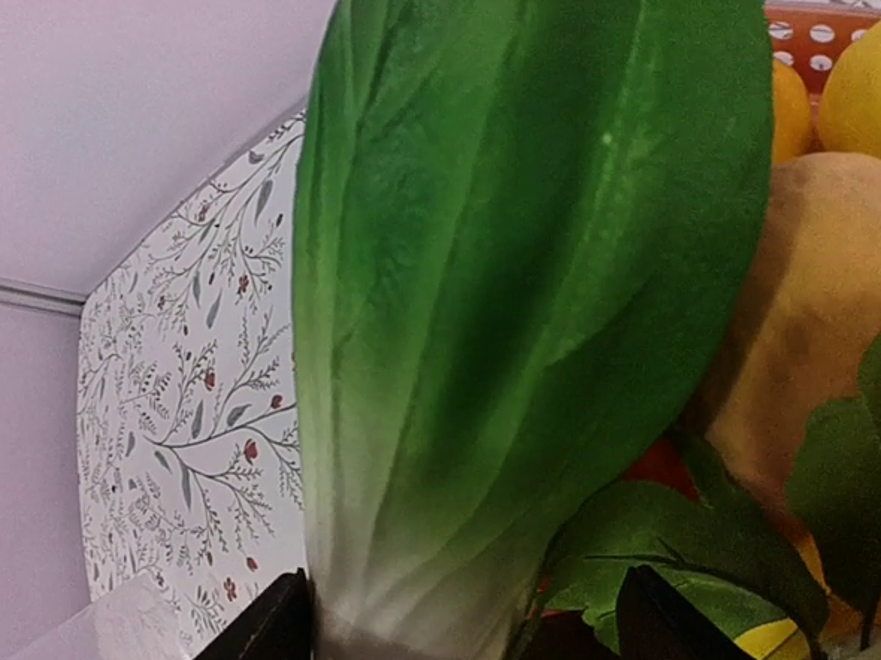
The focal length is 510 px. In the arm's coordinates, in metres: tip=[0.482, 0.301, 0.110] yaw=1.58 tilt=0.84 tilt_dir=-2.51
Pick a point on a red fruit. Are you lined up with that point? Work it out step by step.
Red fruit: pixel (662, 466)
Where the gripper would land, going straight down: (464, 597)
Error right in the image ≈ 0.034 m
Error up in the image ≈ 0.025 m
Image right, in the arm's axes = (cos(yaw), sin(yaw)) = (cos(1.58), sin(1.58)) = (-0.009, 1.000)
Image up, in the arm's axes = (-sin(yaw), cos(yaw)) = (-1.000, -0.009)
Move = error right * image right + error up * image up = 0.034 * (-0.009, 1.000) + 0.025 * (-1.000, -0.009) = (-0.025, 0.034) m
New position = tip + move = (0.482, 0.301) + (-0.025, 0.034) = (0.457, 0.335) m
Distance to move = sqrt((-0.025)^2 + 0.034^2) = 0.042 m
Lined up (within 0.02 m)? 0.042 >= 0.02, so no
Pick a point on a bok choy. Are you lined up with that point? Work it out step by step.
Bok choy: pixel (536, 160)
Where the gripper would land, going straight down: (464, 597)
Error right in the image ≈ 0.038 m
Error up in the image ≈ 0.062 m
Image right, in the arm's axes = (cos(yaw), sin(yaw)) = (cos(1.58), sin(1.58)) = (-0.009, 1.000)
Image up, in the arm's axes = (-sin(yaw), cos(yaw)) = (-1.000, -0.009)
Move = error right * image right + error up * image up = 0.038 * (-0.009, 1.000) + 0.062 * (-1.000, -0.009) = (-0.062, 0.037) m
New position = tip + move = (0.482, 0.301) + (-0.062, 0.037) = (0.420, 0.338) m
Distance to move = sqrt((-0.062)^2 + 0.037^2) = 0.072 m
Lined up (within 0.02 m)? 0.072 >= 0.02, so no
